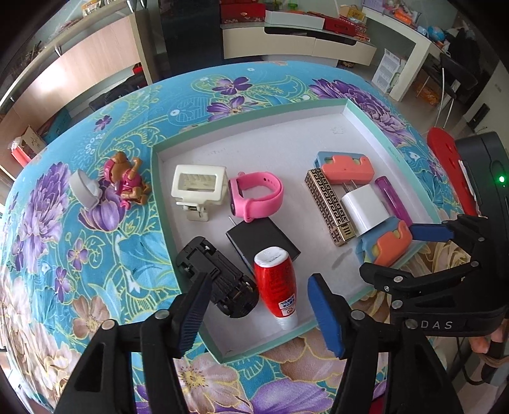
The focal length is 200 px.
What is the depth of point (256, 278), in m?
0.126
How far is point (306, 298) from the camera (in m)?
0.167
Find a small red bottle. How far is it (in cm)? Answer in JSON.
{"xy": [274, 275], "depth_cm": 11.9}
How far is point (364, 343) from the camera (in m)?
0.054
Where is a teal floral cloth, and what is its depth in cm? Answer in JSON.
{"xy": [124, 265], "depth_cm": 17.0}
